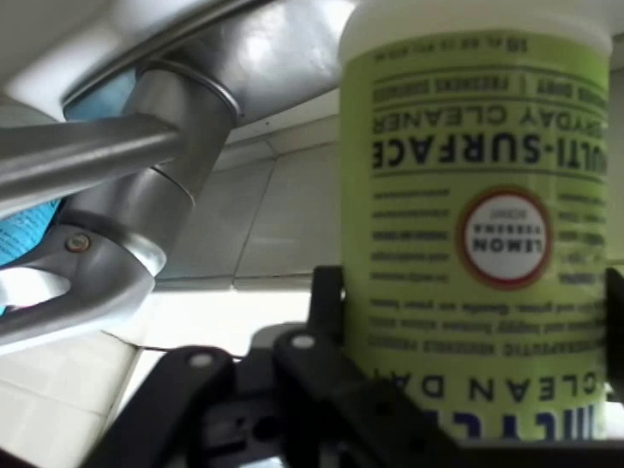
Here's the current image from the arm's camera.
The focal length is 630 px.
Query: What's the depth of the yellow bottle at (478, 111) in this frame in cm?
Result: 12.7
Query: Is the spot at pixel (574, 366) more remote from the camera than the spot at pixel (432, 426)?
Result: yes
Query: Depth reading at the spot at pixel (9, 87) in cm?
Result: 40.4
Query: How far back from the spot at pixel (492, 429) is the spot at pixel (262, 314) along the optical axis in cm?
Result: 22.2
